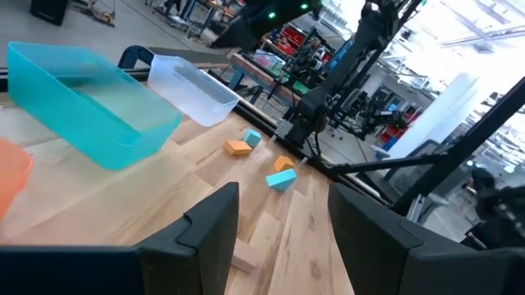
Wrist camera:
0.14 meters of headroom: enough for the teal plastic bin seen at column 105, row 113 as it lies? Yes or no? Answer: Yes
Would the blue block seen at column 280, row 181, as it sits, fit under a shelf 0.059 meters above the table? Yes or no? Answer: Yes
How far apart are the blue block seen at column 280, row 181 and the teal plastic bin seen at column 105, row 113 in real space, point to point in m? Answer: 0.322
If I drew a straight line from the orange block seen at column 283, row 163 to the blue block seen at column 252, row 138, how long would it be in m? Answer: 0.095
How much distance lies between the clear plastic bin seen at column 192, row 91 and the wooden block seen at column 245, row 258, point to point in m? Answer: 0.366
